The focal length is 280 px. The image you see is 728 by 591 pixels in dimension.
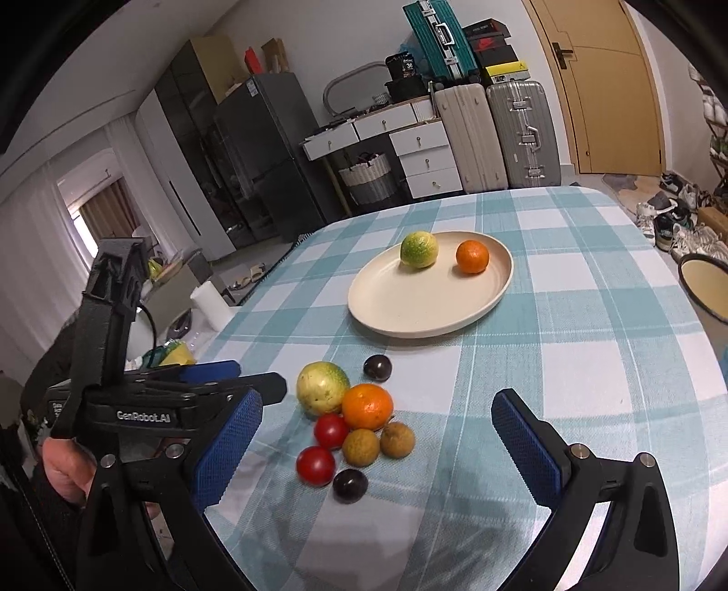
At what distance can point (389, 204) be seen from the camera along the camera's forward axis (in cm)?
199.1

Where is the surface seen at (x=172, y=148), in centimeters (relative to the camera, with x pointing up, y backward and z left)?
(188.9, -210.6, 232.4)

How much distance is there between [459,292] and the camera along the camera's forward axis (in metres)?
0.308

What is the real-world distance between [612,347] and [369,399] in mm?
220

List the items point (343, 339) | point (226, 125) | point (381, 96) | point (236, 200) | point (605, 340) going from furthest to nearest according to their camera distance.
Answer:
point (236, 200) → point (226, 125) → point (381, 96) → point (343, 339) → point (605, 340)

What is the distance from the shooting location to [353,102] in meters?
1.783

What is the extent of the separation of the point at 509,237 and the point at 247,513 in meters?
0.464

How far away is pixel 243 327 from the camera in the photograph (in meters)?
0.435

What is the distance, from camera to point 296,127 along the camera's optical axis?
5.940 ft

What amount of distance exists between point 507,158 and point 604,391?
1.890 m

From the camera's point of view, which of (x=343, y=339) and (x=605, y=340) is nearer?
(x=605, y=340)

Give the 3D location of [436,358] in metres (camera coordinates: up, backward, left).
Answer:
(-0.040, -0.255, -0.056)

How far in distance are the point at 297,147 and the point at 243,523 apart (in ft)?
7.562

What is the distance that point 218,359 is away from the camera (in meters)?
0.387

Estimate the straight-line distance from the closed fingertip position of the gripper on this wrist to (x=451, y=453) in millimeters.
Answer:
100

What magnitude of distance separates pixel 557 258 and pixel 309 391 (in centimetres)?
32.2

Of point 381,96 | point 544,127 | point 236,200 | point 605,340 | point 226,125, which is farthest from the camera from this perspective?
point 236,200

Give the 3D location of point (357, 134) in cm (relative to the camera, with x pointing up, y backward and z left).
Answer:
(127.0, -166.8, 13.8)

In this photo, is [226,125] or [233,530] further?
[226,125]

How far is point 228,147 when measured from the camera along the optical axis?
6.472 feet

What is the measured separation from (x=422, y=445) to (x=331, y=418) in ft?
0.249

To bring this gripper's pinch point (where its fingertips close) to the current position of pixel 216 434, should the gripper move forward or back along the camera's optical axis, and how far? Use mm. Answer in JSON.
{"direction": "back", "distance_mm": 57}

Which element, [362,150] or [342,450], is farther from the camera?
[362,150]

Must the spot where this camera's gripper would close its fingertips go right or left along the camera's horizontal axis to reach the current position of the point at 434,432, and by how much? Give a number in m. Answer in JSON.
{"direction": "right", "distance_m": 0.043}

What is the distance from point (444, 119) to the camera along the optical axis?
1.444m

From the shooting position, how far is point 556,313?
0.776 ft

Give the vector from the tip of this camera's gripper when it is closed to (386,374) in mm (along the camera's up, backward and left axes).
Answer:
(-19, -124, -8)
